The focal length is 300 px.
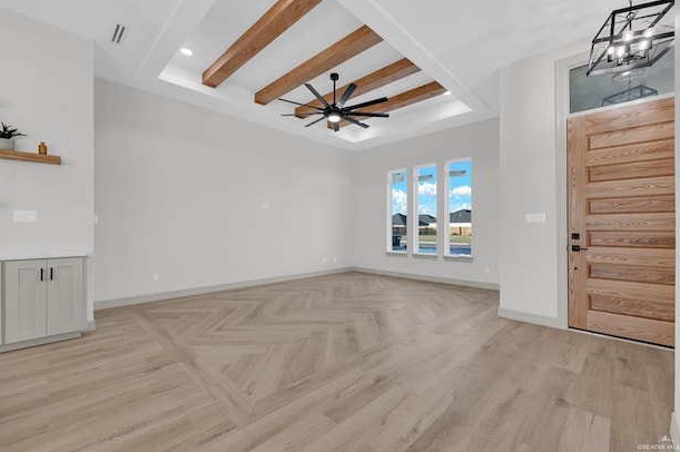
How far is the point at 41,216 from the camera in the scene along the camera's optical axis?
3.21m

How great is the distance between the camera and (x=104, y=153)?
4.39m

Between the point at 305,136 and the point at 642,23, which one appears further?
the point at 305,136

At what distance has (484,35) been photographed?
3.25 metres

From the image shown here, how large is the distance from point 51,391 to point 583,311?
4.80m

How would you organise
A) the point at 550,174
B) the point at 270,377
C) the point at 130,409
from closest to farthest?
the point at 130,409
the point at 270,377
the point at 550,174

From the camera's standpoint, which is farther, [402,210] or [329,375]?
[402,210]

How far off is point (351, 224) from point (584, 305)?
5530 millimetres

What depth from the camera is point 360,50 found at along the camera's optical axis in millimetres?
3760

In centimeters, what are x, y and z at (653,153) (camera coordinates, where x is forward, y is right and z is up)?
(282, 302, 70)

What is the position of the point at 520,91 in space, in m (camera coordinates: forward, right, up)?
(3.70, 2.26, 1.68)

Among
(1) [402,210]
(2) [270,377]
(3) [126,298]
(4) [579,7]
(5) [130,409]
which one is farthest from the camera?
(1) [402,210]

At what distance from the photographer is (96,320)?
12.5 feet

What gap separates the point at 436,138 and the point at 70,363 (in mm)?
6637

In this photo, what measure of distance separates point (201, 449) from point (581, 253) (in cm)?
386

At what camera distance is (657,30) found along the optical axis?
2.68 meters

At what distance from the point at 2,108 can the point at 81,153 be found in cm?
68

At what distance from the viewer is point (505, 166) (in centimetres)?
381

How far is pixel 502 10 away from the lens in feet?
9.52

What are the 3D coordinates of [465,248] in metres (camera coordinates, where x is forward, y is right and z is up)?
(6.23, 2.64, -0.48)

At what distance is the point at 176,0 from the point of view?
2.89 m

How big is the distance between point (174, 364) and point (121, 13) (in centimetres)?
348

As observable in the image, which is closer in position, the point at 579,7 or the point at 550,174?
the point at 579,7
